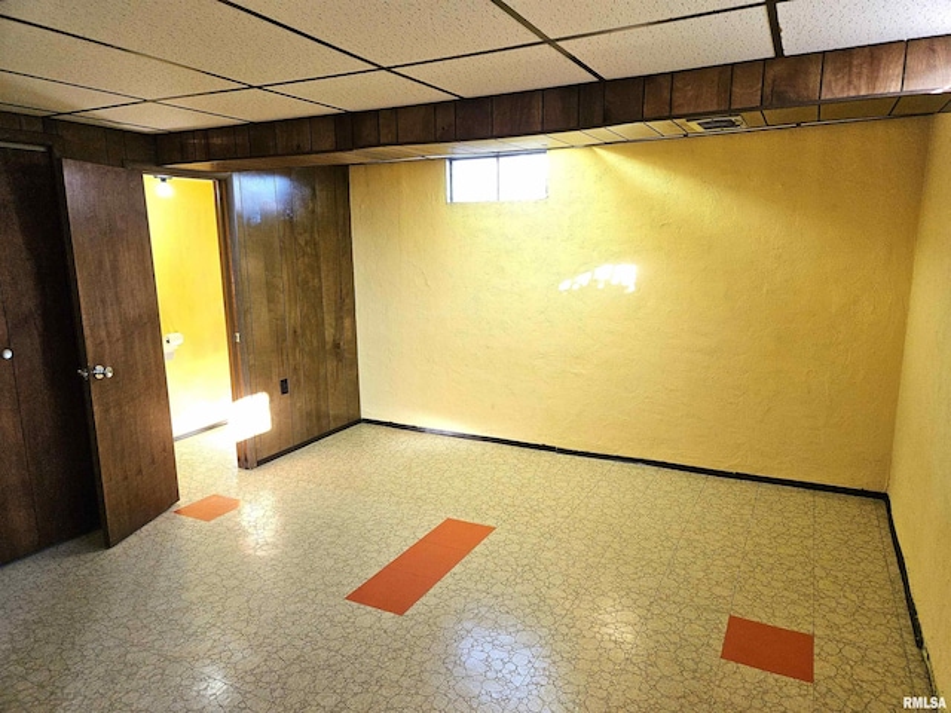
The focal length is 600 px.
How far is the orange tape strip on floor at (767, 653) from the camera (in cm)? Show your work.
Opposite edges: (724, 637), (814, 659)
Real size ≈ 37.5 cm
Size in the image = √((814 - 724)² + (659 - 637)²) = 93 px
Distance = focal length · real size / size in the image = 600 · 37.5 / 93 = 241.9 cm
